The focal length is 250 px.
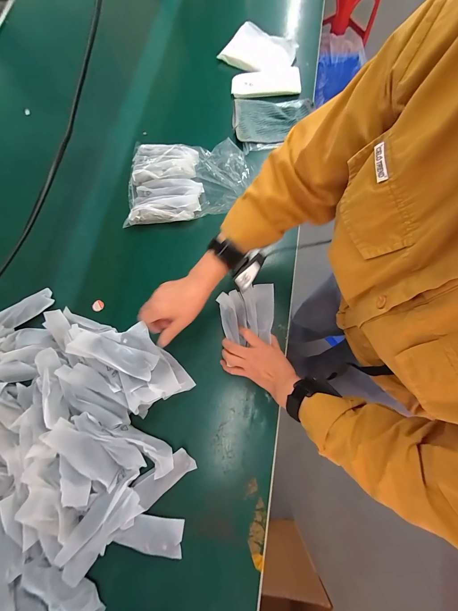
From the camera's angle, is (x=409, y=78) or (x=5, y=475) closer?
(x=409, y=78)

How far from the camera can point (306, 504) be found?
1.290 m

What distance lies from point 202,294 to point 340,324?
0.877 feet

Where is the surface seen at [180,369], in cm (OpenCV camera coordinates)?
(-9.6, 12.6, 50.2)

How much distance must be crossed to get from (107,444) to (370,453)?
0.396 m

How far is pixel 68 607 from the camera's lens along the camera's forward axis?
38.3 centimetres

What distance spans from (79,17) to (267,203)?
154.3 cm

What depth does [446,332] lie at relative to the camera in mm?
207

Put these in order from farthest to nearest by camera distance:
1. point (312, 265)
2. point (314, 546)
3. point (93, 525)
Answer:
point (314, 546) > point (312, 265) > point (93, 525)

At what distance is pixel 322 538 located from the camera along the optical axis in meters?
1.167

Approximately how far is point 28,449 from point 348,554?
4.607 feet

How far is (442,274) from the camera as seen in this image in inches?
7.60

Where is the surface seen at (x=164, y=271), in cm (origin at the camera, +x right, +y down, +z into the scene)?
(-16.6, -8.9, 66.0)

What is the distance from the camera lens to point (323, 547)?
1140mm

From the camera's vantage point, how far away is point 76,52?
118.7cm

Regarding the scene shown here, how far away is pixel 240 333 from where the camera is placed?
0.500 m

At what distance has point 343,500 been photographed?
4.239ft

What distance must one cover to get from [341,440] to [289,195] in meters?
0.336

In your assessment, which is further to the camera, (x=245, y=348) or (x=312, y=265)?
(x=312, y=265)

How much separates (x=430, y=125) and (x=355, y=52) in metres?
1.915

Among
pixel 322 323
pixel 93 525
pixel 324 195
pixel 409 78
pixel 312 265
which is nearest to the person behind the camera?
pixel 409 78

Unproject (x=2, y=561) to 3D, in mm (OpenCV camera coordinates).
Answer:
(-341, 384, 382)

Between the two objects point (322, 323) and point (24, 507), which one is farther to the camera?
point (322, 323)
